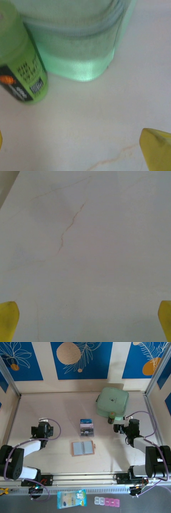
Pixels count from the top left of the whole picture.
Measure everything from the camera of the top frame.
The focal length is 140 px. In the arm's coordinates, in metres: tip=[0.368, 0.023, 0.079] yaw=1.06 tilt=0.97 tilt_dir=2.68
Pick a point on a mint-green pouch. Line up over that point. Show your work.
Mint-green pouch: at (76, 39)
Where the gripper would land: (74, 145)
Offset right in the image ≈ 0.006 m
Offset up in the image ≈ 0.078 m
Image right, in the arm's axes = (cos(yaw), sin(yaw)) = (cos(1.06), sin(1.06)) = (0.489, 0.872)
Image up, in the arm's axes = (-sin(yaw), cos(yaw)) = (-0.872, 0.489)
Move = offset right × image right + offset up × image up = 0.006 × (0.489, 0.872) + 0.078 × (-0.872, 0.489) = (-0.065, 0.043) m
Goal = tip + move = (0.368, 0.023) + (-0.065, 0.043) = (0.303, 0.066) m
Distance to move = √((-0.065)² + 0.043²) = 0.078 m
Lined up before moving (within 0.02 m)? 0.078 ≥ 0.02, so no
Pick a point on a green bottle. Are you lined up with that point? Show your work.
Green bottle: at (9, 53)
Where the gripper would land: (74, 145)
Offset right in the image ≈ -0.045 m
Offset up in the image ≈ 0.055 m
Image right, in the arm's axes = (cos(yaw), sin(yaw)) = (cos(1.06), sin(1.06)) = (0.489, 0.872)
Image up, in the arm's axes = (-sin(yaw), cos(yaw)) = (-0.872, 0.489)
Move = offset right × image right + offset up × image up = -0.045 × (0.489, 0.872) + 0.055 × (-0.872, 0.489) = (-0.070, -0.012) m
Goal = tip + move = (0.368, 0.023) + (-0.070, -0.012) = (0.298, 0.011) m
Distance to move = √((-0.070)² + (-0.012)²) = 0.071 m
Lined up (within 0.02 m)? 0.071 ≥ 0.02, so no
